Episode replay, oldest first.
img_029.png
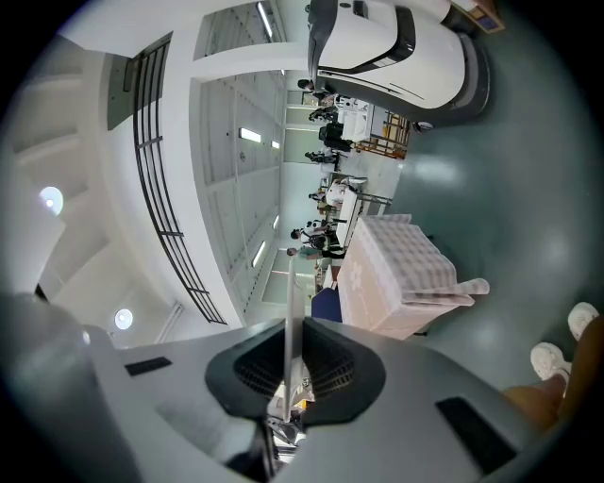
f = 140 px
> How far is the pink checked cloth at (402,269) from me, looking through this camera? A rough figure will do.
0.5 metres
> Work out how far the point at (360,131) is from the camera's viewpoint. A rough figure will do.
1.3 metres
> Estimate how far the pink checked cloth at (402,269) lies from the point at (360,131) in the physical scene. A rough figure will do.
1.6 metres
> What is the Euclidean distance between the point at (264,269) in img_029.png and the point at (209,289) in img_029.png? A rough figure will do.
3.1 metres
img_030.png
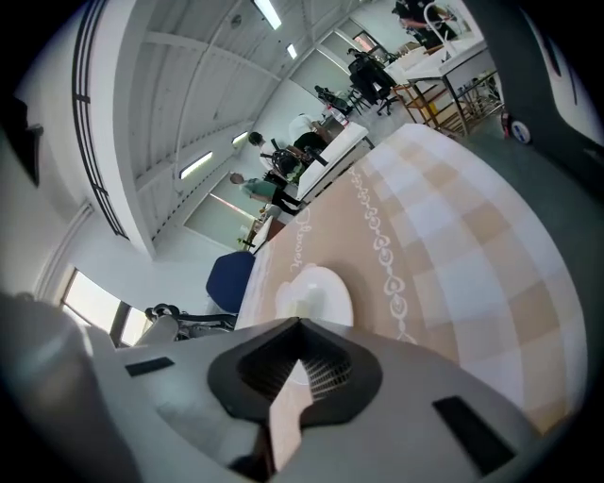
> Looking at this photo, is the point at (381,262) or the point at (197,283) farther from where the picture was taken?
the point at (197,283)
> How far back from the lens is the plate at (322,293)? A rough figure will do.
0.2 metres
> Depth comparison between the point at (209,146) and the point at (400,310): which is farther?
the point at (209,146)
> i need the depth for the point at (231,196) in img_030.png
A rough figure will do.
4.5 metres
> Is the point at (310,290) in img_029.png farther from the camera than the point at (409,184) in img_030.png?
yes
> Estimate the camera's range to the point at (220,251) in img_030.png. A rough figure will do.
3.5 metres
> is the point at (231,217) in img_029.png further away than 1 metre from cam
yes
